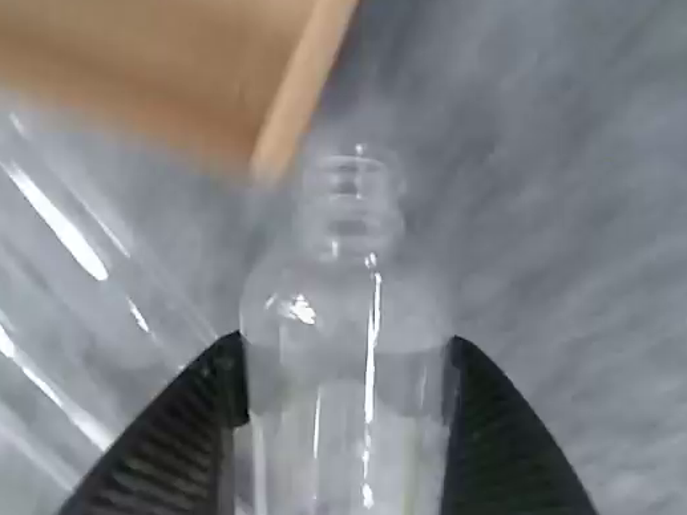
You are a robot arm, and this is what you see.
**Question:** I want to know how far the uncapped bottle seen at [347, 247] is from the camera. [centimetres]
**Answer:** 13.3

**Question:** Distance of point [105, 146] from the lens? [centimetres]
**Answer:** 14.0

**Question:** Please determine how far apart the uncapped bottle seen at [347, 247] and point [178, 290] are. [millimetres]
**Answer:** 46

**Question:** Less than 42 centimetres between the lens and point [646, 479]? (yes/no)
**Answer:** Yes

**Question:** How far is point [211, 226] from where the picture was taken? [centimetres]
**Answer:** 14.5

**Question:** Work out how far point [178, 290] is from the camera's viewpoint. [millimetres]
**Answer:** 150

